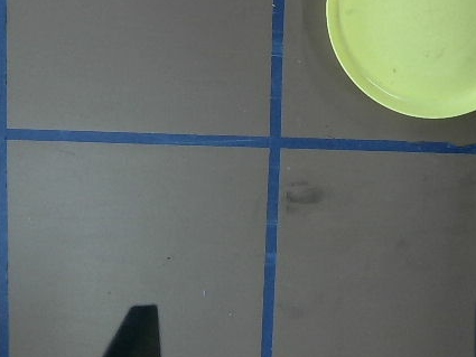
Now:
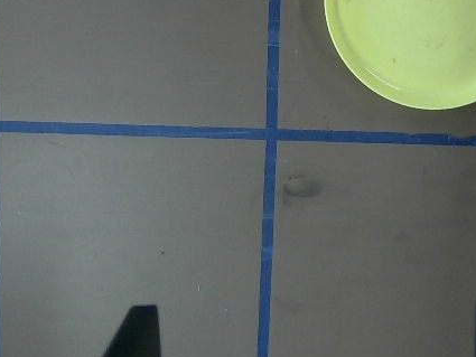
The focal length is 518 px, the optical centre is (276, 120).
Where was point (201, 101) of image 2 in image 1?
[206, 110]
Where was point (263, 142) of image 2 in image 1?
[267, 150]
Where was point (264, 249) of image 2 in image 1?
[268, 254]
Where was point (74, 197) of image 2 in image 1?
[82, 203]
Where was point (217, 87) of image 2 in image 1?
[222, 97]
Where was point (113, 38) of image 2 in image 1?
[121, 49]
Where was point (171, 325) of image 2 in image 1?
[177, 329]
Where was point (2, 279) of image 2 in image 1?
[12, 283]
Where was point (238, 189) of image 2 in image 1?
[242, 196]
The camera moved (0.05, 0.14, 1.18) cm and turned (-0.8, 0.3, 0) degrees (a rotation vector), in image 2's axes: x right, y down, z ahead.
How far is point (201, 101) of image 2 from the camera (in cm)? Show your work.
Same point in image 1: (206, 110)
Lens distortion: small
Corrected for the turn = (206, 110) rotated by (0.8, -0.3, 0) degrees = (203, 103)
Disparity in x = 203 − 201 = 2 px, too small to triangulate
Estimated depth ≈ 44.5 cm
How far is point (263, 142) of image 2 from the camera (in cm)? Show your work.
Same point in image 1: (267, 150)
Lens distortion: small
Corrected for the turn = (267, 150) rotated by (0.8, -0.3, 0) degrees = (264, 143)
Disparity in x = 264 − 263 = 1 px, too small to triangulate
Estimated depth ≈ 44.9 cm
